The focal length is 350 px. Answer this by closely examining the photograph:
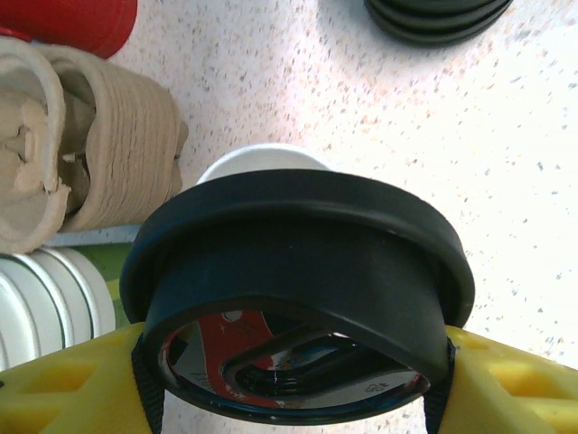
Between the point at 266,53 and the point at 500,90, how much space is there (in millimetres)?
160

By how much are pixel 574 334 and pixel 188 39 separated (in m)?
0.340

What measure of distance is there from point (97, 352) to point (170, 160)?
0.591ft

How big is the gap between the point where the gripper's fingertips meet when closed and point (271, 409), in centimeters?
2.9

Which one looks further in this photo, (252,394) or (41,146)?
(41,146)

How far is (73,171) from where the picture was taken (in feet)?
0.648

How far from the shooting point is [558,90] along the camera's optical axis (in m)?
0.205

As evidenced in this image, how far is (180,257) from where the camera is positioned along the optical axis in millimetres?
71

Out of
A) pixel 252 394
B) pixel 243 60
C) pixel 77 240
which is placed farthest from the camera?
pixel 77 240

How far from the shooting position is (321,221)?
0.067 m

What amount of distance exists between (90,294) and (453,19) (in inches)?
9.54

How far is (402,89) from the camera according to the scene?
23.3 centimetres

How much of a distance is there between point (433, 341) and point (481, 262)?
18.4 cm

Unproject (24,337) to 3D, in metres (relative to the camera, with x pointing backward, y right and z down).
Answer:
(-0.155, -0.118, 0.054)

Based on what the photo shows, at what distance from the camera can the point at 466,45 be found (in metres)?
0.219

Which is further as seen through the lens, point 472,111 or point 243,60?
point 243,60

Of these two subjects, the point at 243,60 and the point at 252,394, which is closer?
the point at 252,394

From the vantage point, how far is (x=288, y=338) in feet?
0.261

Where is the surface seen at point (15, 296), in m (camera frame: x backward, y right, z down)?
(-0.159, -0.125, 0.036)

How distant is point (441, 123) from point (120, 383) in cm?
22.6

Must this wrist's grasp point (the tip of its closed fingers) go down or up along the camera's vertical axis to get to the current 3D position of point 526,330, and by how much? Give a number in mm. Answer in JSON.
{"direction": "down", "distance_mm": 38}

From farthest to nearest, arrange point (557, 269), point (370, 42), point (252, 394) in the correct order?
1. point (370, 42)
2. point (557, 269)
3. point (252, 394)

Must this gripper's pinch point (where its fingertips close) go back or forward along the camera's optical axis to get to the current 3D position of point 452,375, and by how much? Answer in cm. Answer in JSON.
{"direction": "back", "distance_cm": 1.9}

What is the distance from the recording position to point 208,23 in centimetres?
27.4

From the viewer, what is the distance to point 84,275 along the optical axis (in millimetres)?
195

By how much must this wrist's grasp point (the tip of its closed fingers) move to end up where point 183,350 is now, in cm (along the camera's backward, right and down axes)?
(1.1, -2.6, -0.3)

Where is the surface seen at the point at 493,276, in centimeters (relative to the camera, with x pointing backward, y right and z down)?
(-22.4, 13.1, 3.8)
